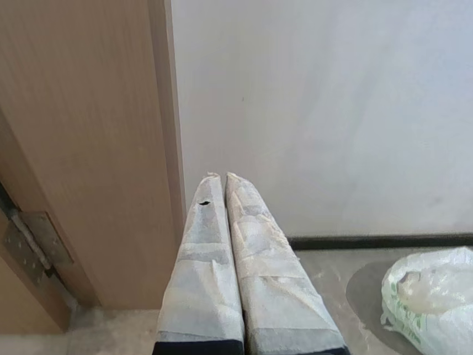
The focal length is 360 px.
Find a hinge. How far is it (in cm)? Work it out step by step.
Location: (32, 240)
Edges: (12, 255), (55, 231)
Size in pixels = √((55 − 12)² + (255 − 231)²) = 49 px
Actual size ≈ 7.5 cm
Distance from the camera = focal length × actual size ÷ size in pixels = 360 × 7.5 ÷ 49 = 55.1 cm
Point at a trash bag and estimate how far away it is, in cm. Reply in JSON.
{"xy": [459, 305], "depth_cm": 62.2}
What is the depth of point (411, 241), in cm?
87.8
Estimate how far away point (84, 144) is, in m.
0.436
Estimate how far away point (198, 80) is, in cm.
54.4
